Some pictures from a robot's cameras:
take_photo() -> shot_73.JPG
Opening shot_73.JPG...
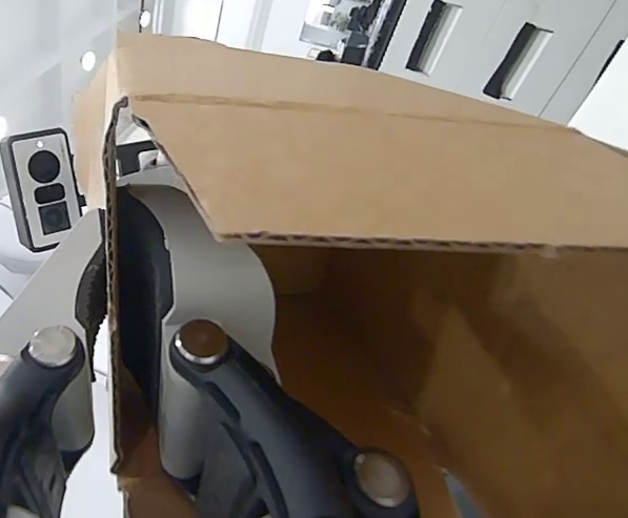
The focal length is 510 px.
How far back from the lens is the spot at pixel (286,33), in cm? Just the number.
709
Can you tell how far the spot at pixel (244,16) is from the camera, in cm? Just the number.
700
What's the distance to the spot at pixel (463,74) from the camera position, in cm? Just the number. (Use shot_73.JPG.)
91
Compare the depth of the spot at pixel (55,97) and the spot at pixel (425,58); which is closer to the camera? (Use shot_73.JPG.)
spot at pixel (425,58)
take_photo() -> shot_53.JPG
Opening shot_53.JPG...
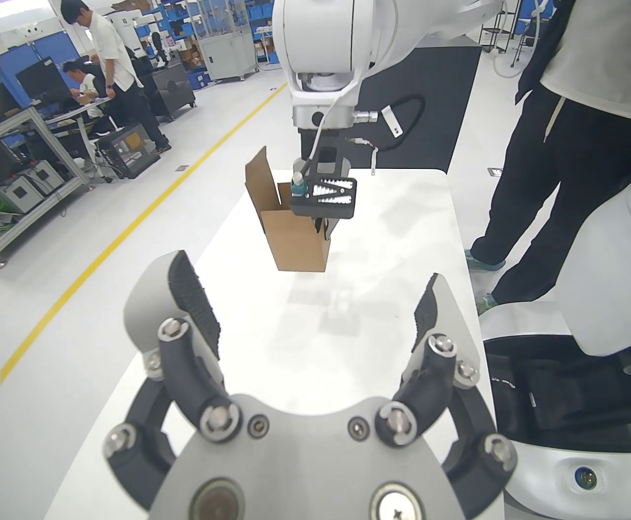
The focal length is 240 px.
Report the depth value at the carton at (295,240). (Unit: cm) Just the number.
35
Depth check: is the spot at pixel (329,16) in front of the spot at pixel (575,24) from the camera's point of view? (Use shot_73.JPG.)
no
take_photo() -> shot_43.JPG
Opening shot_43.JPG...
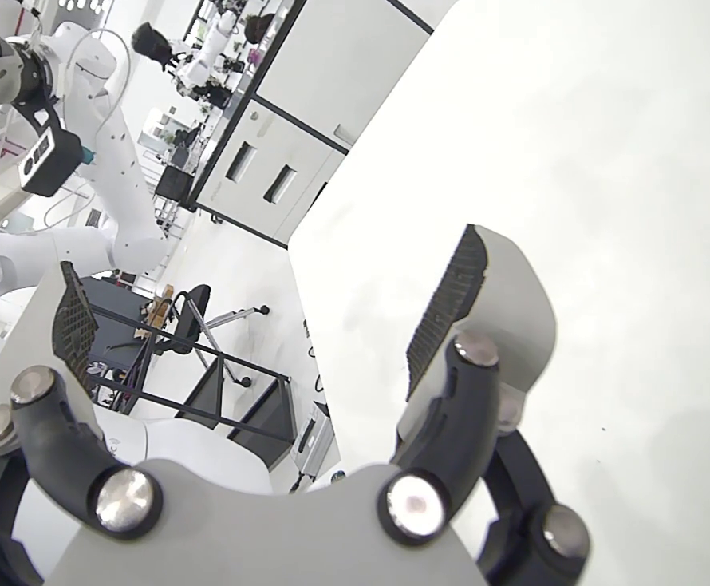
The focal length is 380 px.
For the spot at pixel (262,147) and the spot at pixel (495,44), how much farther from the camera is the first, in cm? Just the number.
44
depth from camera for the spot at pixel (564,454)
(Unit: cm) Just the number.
31
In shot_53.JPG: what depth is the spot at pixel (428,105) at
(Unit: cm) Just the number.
100
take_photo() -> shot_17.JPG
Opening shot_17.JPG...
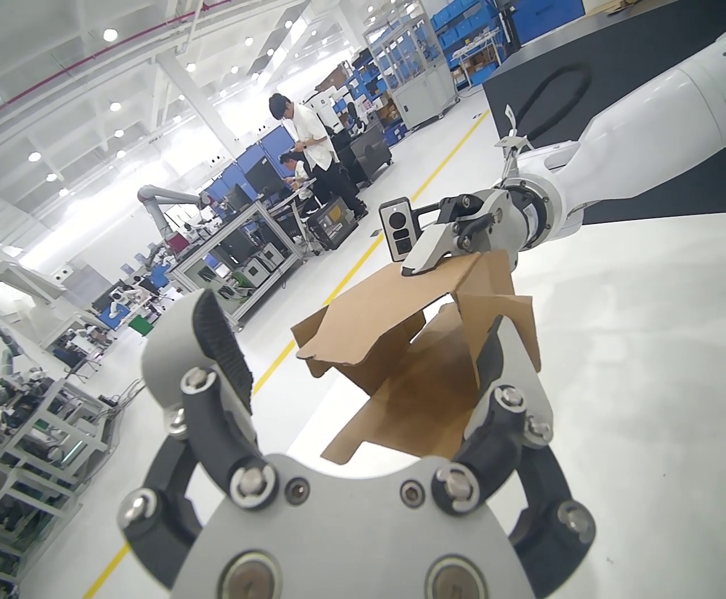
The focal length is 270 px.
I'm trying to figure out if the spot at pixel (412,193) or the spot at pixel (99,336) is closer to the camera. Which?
spot at pixel (412,193)
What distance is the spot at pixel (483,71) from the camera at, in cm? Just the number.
535
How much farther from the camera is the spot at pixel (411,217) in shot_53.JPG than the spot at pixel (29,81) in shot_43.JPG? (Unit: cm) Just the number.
26
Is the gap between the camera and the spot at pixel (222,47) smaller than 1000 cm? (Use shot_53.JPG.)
yes
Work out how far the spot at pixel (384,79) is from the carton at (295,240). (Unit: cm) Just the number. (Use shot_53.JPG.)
103
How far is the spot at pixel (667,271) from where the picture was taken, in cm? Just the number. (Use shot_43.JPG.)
30
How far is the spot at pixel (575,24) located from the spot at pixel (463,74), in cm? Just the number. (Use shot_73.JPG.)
16
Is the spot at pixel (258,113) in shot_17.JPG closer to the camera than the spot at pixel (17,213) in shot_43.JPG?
no
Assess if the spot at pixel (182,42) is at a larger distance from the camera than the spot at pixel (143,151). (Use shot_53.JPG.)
yes
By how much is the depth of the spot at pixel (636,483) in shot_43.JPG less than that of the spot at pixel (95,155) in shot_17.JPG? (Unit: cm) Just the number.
554
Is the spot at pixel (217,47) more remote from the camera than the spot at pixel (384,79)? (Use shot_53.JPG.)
yes
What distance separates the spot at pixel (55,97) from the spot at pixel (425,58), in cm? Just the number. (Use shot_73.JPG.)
471
